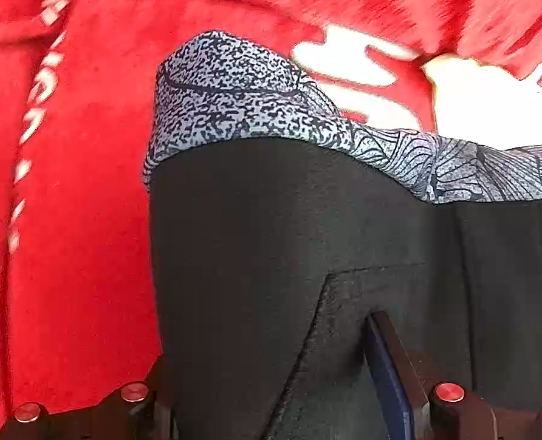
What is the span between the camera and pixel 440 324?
141mm

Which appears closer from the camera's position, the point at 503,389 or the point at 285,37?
the point at 503,389

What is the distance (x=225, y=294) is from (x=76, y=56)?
251mm

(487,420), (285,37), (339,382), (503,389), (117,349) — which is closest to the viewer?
(487,420)

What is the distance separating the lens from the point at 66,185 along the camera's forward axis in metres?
0.23

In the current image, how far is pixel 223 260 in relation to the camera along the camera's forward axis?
9.6 cm

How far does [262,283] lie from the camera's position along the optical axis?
0.314 feet

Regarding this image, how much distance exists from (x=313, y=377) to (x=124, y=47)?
0.26 metres

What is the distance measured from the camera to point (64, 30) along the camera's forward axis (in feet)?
0.76

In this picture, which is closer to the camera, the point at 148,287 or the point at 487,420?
the point at 487,420

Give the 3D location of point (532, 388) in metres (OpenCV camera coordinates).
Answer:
(0.125, 0.082, 0.135)

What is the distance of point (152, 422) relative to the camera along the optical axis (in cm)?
7.8

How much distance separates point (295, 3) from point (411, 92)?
0.14 meters

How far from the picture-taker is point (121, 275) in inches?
8.56

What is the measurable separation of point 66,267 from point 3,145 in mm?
107

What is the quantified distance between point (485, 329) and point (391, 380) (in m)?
0.09

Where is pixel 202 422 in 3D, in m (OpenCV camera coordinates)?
(-0.017, 0.049, 0.080)

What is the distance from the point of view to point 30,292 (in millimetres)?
202

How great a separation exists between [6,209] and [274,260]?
21.9 cm

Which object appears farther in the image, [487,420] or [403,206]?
[403,206]

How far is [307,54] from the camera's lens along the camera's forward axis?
0.946 feet

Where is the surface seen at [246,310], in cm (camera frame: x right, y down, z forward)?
(-0.6, 2.3, 9.3)

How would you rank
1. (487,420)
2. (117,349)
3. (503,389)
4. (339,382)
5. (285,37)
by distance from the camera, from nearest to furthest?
(487,420) < (339,382) < (503,389) < (117,349) < (285,37)
